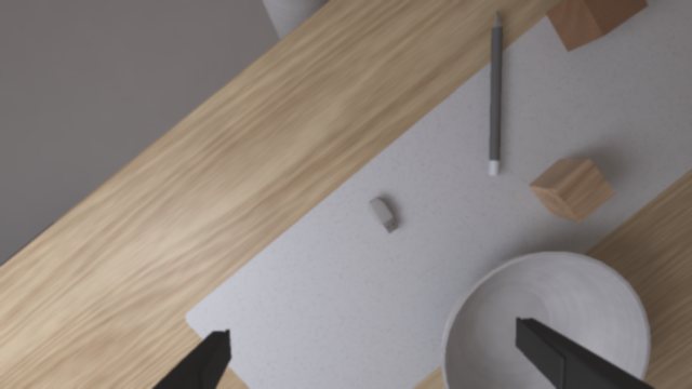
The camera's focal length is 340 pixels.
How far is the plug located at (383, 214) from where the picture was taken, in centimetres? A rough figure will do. 31
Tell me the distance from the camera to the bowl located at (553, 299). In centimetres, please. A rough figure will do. 33
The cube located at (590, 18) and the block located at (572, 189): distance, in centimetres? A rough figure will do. 14
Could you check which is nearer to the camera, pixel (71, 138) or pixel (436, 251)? pixel (436, 251)
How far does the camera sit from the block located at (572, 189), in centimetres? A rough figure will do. 29
